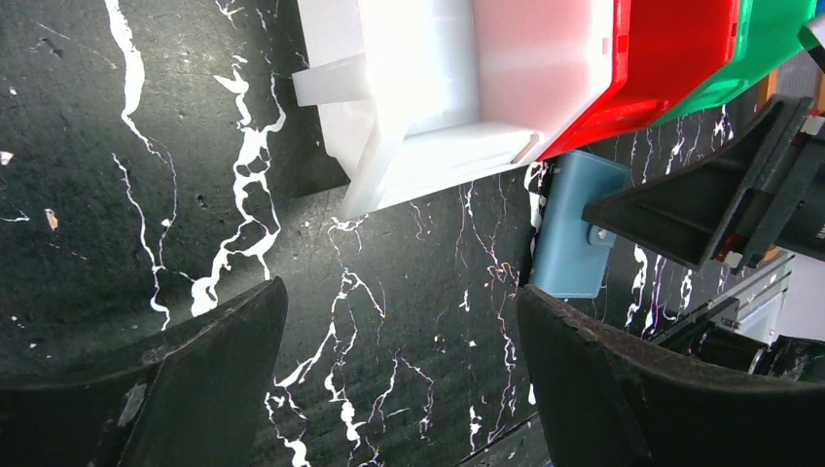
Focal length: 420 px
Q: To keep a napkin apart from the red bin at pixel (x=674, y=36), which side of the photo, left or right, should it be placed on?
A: Left
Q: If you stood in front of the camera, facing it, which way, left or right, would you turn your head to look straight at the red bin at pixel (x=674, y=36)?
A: Left
